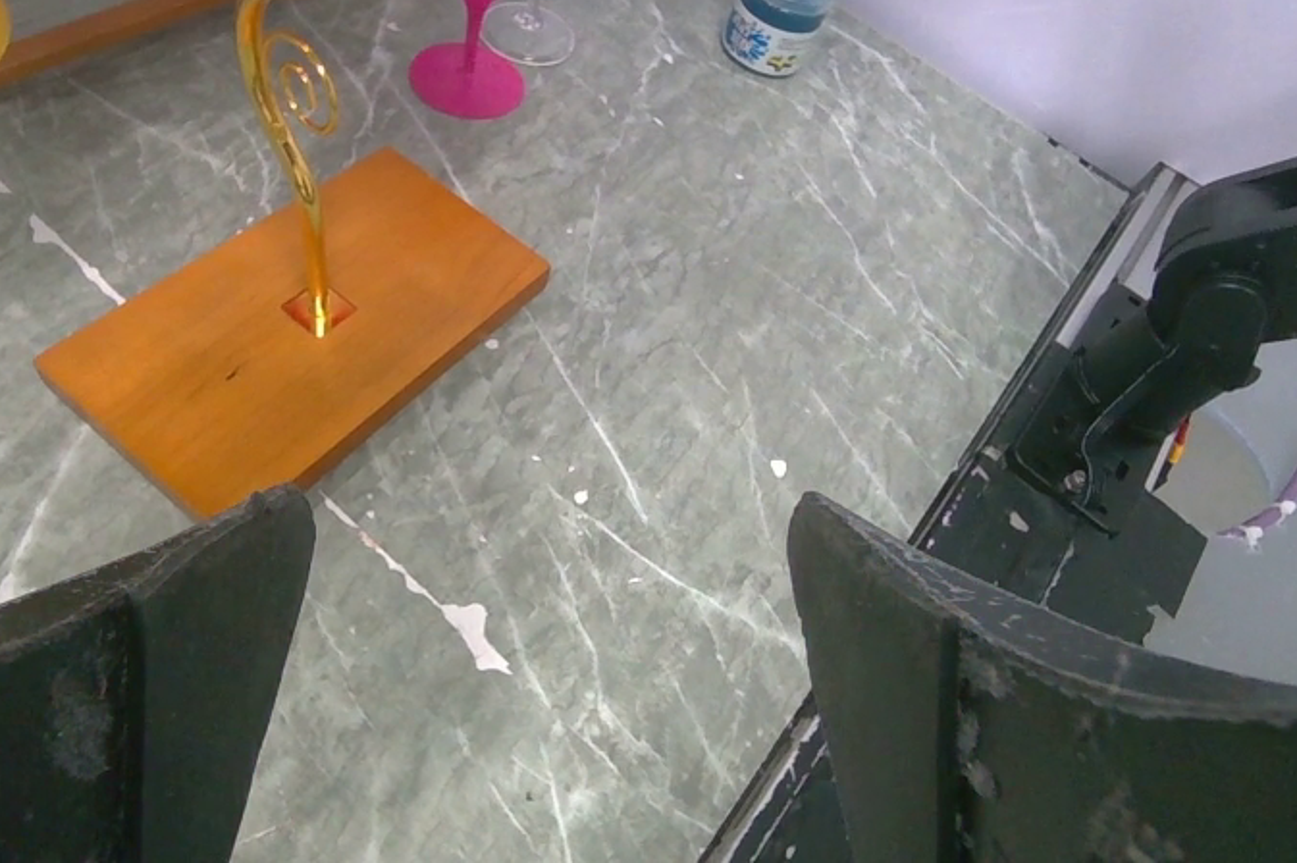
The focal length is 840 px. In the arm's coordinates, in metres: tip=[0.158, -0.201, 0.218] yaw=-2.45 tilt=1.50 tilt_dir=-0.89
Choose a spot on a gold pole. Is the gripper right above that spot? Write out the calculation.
Gold pole: pixel (309, 93)
Spot straight below the gripper: (444, 755)
Offset right in the image ≈ -0.121 m
Offset up in the image ≈ 0.363 m
Image right, in the arm's axes = (cos(yaw), sin(yaw)) = (cos(-2.45), sin(-2.45)) = (-0.770, -0.638)
Image up, in the arm's axes = (-sin(yaw), cos(yaw)) = (0.638, -0.770)
Move = offset right * image right + offset up * image up = -0.121 * (-0.770, -0.638) + 0.363 * (0.638, -0.770) = (0.325, -0.202) m
Target = tip + move = (0.158, -0.201) + (0.325, -0.202) = (0.483, -0.403) m
Length of the move = sqrt(0.325^2 + (-0.202)^2) = 0.383 m
Lined up (within 0.02 m)? 0.383 >= 0.02, so no
